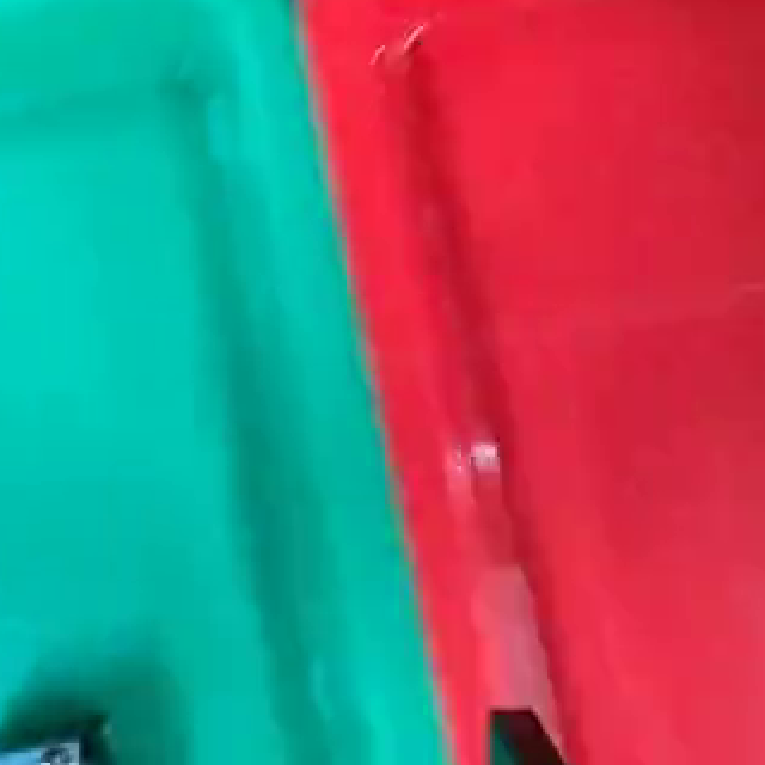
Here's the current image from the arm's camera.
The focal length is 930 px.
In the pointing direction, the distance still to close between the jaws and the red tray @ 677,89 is 9.0 centimetres.
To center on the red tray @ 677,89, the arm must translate right.
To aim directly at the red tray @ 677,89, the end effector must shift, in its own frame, up.
